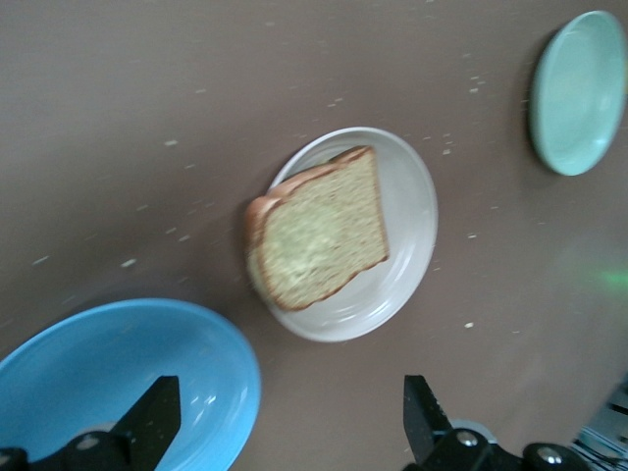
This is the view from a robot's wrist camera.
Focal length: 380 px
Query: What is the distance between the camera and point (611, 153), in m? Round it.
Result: approximately 0.60 metres
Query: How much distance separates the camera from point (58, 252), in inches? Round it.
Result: approximately 10 inches
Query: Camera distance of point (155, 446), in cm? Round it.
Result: approximately 13 centimetres
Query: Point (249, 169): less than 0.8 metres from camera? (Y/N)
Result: Y
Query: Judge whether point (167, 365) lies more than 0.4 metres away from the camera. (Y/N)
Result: N
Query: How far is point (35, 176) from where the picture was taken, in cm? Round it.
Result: approximately 24 centimetres
